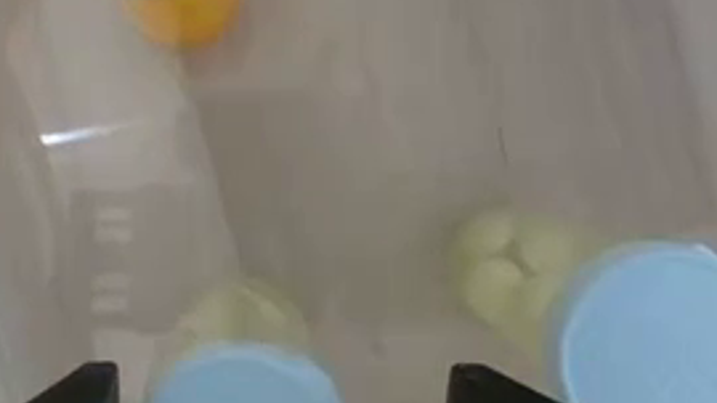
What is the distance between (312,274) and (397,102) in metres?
0.04

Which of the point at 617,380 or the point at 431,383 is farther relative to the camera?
the point at 431,383

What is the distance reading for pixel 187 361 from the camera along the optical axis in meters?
0.10

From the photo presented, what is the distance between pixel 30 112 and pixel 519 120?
95mm

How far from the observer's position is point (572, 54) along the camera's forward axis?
0.570ft

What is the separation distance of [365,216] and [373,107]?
2.1cm

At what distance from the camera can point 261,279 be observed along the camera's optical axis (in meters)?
0.17

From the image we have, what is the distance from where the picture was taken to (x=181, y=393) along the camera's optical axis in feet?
0.33

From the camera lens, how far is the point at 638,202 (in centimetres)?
17.7

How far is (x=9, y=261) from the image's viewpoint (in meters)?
0.16

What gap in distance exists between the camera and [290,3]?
0.17 m

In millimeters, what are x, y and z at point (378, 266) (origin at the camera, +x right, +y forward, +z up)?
(3, 172, -13)

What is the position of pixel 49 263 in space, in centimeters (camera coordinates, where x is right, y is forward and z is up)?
(-6.1, 16.4, -1.2)

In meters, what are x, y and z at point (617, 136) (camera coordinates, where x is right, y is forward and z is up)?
(0.048, 0.176, 0.012)

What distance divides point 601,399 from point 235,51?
0.309 feet

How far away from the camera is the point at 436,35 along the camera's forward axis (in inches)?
6.71

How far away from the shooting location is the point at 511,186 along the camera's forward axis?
0.572 ft

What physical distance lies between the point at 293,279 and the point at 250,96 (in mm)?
37

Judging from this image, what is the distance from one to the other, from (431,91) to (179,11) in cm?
5.3

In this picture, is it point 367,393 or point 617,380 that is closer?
point 617,380
